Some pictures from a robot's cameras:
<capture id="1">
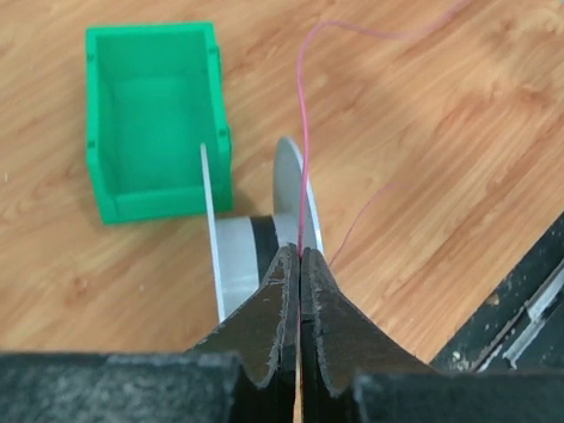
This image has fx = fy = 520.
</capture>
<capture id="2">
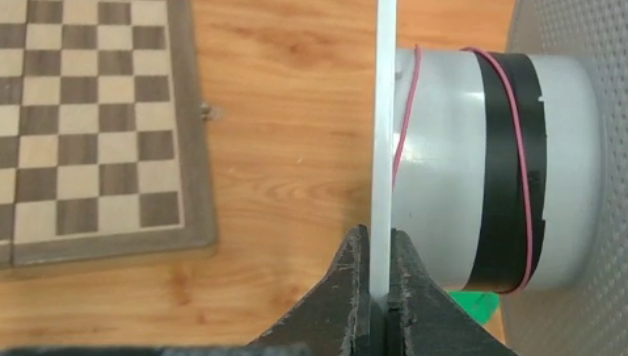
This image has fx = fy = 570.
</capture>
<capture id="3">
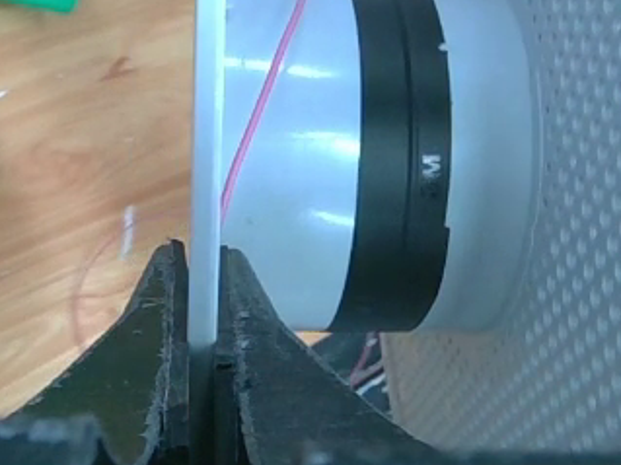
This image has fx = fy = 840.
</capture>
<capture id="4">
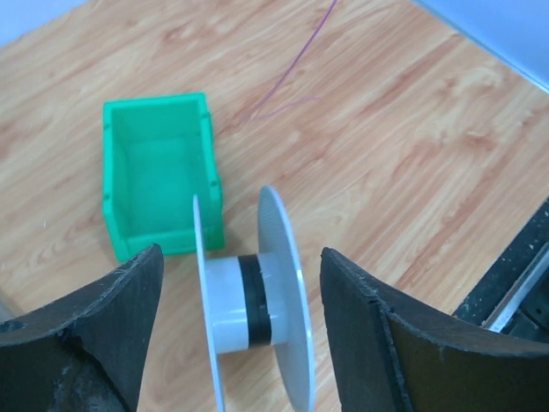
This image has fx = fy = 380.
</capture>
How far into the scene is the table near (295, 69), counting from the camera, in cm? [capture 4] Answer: 58.5 cm
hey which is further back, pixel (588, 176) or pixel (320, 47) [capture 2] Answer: Pixel (320, 47)
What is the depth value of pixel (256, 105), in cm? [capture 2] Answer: 57.6 cm
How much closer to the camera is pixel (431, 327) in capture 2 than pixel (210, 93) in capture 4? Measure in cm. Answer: 46.6 cm
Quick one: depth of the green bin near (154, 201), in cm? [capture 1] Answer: 47.5 cm
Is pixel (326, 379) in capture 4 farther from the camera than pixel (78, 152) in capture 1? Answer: No
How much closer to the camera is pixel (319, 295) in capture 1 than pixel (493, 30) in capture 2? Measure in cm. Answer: 58.9 cm
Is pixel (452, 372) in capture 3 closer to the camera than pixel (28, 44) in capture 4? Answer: Yes
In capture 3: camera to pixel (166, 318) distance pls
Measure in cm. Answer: 10.7 cm
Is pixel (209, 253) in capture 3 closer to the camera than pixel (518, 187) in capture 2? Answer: Yes
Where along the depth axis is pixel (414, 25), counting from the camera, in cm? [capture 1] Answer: 62.9 cm
